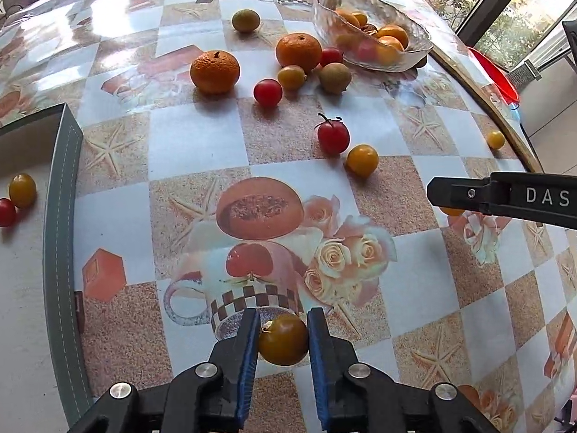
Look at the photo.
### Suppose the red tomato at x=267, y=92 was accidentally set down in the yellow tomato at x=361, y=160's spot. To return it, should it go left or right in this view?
left

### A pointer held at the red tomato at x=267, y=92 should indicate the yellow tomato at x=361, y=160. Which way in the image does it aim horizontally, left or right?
right

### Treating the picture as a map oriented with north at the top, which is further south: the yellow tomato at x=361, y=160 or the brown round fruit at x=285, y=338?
the brown round fruit

